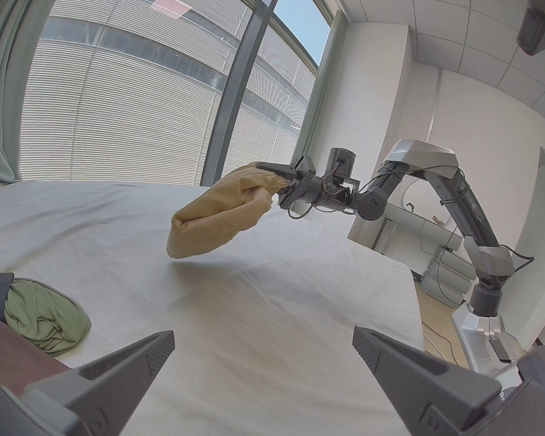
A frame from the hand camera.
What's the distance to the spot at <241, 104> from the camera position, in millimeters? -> 1454
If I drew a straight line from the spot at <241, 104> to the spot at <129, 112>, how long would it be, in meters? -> 0.862
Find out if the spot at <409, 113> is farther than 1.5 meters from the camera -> Yes
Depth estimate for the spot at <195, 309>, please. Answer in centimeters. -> 29.2
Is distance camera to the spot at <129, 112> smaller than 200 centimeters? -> Yes
